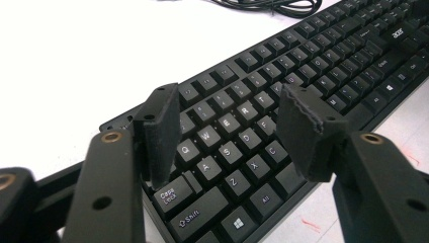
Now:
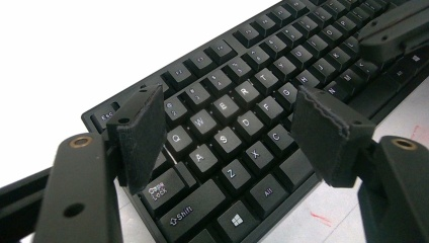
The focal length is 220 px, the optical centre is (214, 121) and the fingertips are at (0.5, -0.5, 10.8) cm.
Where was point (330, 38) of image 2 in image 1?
[318, 68]
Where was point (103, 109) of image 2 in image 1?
[120, 122]
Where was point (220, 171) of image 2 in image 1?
[223, 180]
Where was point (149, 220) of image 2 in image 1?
[159, 222]
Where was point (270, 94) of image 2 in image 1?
[267, 114]
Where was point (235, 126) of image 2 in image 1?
[236, 140]
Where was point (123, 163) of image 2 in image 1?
[148, 158]
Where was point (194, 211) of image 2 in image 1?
[201, 214]
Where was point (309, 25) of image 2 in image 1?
[300, 56]
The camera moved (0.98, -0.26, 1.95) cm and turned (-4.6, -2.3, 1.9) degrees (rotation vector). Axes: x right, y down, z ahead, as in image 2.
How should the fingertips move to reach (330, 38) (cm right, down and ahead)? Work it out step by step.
Match in image 1: (318, 68)
Lens distortion: small
Without the rotation = (318, 68) rotated by (4.6, 2.3, -1.9) degrees = (329, 44)
Disparity in y = 44 - 38 = 6 px, too small to triangulate
Estimated depth ~ 17.5 cm
Right of the camera = (x - centre x) * depth / focal length = (330 - 214) * 17.5 / 220 = 9.2 cm
Down from the camera = (y - centre y) * depth / focal length = (38 - 121) * 17.5 / 220 = -6.6 cm
Offset = (right, down, depth) - fingertips = (9.2, -6.6, 17.5) - (0.5, -0.5, 10.8) = (8.7, -6.1, 6.7) cm
If I closed now, would that point be between the fingertips? no
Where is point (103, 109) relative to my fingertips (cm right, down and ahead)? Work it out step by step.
Match in image 1: (120, 122)
Lens distortion: small
Without the rotation = (120, 122) rotated by (4.6, 2.3, -1.9) degrees = (130, 107)
Disparity in x = 130 - 103 = 27 px
Pixels from centre = 130 - 214 = -84 px
Depth = (focal length * move right - pixels from centre * move ahead) / disparity = (220 * 0.98 - (-84) * 1.95) / 27 = (215.6 - (-163.8)) / 27 = 379.4 / 27 = 14.1 cm
Right of the camera = (x - centre x) * depth / focal length = (103 - 214) * 14.1 / 220 = -7.1 cm
Down from the camera = (y - centre y) * depth / focal length = (109 - 121) * 14.1 / 220 = -0.8 cm
Offset = (right, down, depth) - fingertips = (-7.1, -0.8, 14.1) - (0.5, -0.5, 10.8) = (-7.6, -0.3, 3.3) cm
If I closed now, would that point be between the fingertips? no
